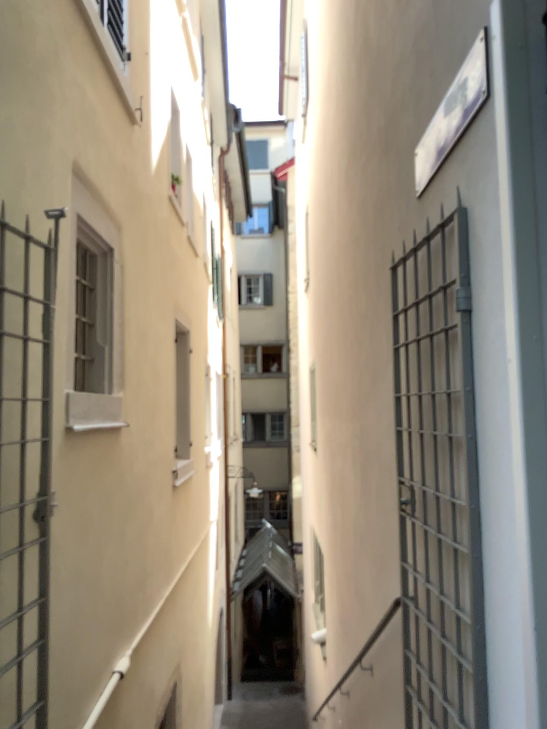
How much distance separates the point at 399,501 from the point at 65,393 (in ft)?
5.54

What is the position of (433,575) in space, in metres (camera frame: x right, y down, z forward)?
(0.61, 0.81, 2.30)

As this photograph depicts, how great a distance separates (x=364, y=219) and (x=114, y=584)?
9.15 ft

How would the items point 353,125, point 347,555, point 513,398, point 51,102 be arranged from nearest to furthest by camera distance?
point 513,398 → point 51,102 → point 353,125 → point 347,555

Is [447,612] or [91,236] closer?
[447,612]

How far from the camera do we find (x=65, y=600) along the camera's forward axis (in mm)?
2814

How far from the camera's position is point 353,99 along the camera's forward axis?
4285mm

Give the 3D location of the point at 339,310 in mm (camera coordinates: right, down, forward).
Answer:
(528, -427, 4938)

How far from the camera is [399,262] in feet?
9.38

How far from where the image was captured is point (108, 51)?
358cm

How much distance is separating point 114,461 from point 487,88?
2945mm

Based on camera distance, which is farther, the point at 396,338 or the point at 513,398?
the point at 396,338

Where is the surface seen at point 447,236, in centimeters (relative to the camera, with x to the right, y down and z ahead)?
(61, -45, 212)

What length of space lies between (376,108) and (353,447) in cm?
232

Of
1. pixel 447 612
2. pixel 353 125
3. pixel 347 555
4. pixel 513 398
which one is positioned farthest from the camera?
pixel 347 555

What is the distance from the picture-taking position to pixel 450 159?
2.11 metres

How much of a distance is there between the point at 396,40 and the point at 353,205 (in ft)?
4.61

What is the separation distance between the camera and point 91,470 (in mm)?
3314

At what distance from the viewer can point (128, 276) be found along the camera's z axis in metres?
4.32

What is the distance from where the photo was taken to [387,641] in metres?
3.72

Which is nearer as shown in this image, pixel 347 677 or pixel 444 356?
pixel 444 356

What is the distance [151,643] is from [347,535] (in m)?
1.73

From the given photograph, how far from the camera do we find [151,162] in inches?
192
